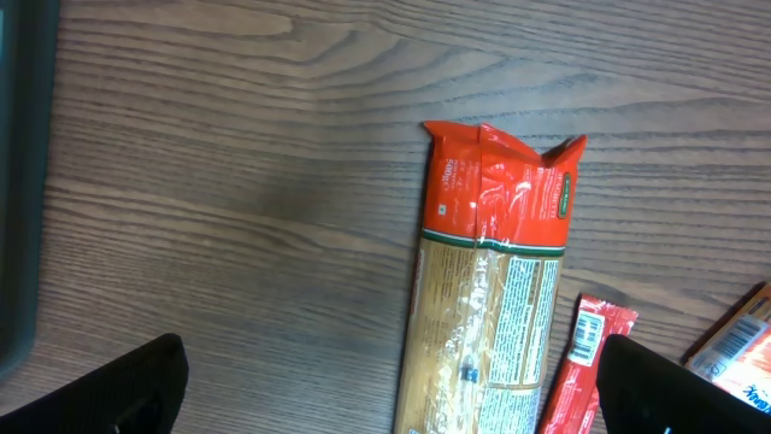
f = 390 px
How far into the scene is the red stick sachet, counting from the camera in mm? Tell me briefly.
Estimated at 242 mm.
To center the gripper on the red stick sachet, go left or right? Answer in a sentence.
That's right.
